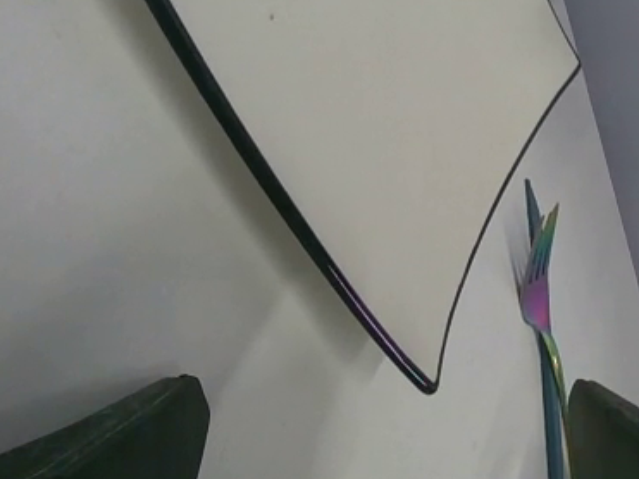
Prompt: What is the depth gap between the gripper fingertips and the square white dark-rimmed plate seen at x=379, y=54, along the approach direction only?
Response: 11.5 centimeters.

